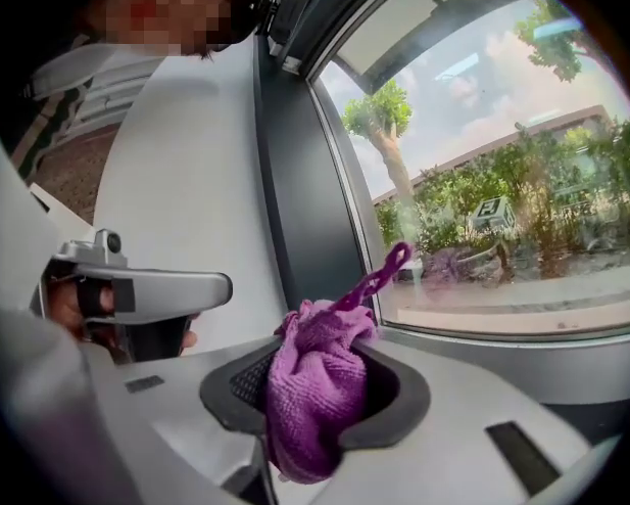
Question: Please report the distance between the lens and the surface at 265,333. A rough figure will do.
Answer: roughly 7 in

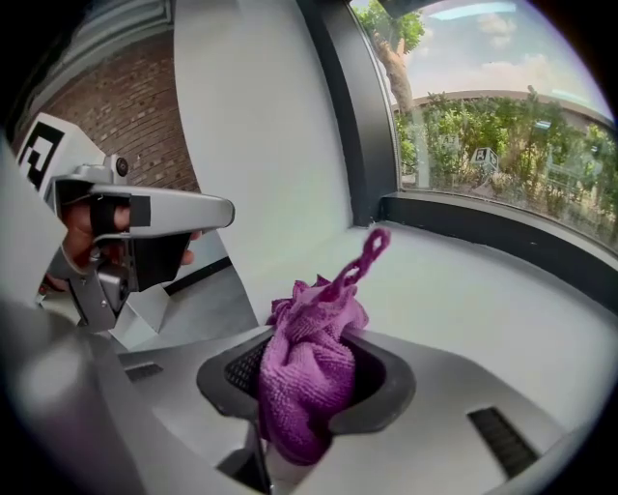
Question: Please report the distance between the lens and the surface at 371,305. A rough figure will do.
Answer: roughly 5 in

